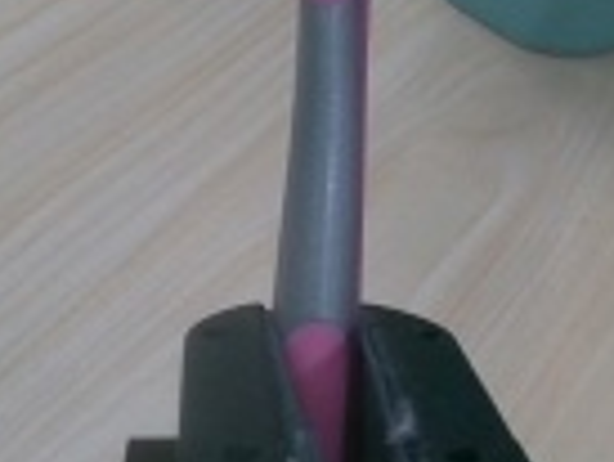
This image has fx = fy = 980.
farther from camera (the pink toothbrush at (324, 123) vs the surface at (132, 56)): the surface at (132, 56)
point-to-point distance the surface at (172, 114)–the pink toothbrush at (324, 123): 7.3 inches
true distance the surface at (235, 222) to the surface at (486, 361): 2.8 inches
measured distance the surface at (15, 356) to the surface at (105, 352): 0.8 inches
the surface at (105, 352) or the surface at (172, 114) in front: the surface at (105, 352)
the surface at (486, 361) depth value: 9.3 inches
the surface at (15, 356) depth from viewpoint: 8.6 inches
